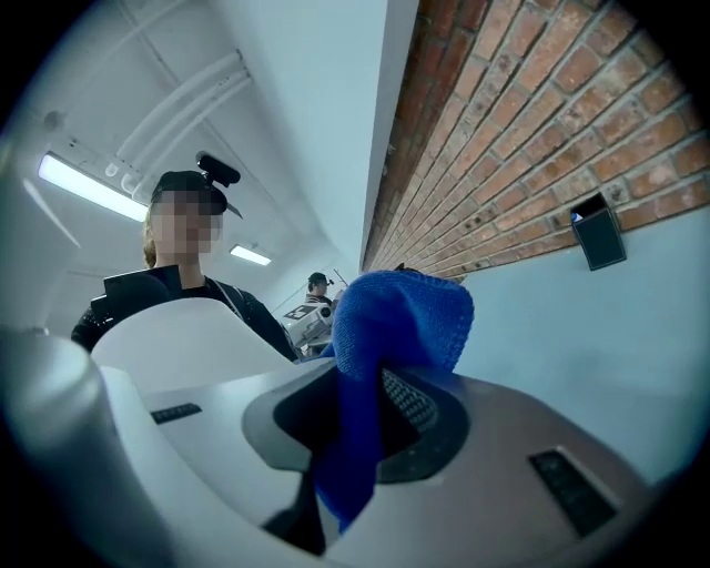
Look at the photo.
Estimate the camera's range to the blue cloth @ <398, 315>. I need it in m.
0.094 meters
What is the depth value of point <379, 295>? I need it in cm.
9.7 centimeters
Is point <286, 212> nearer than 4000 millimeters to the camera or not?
yes
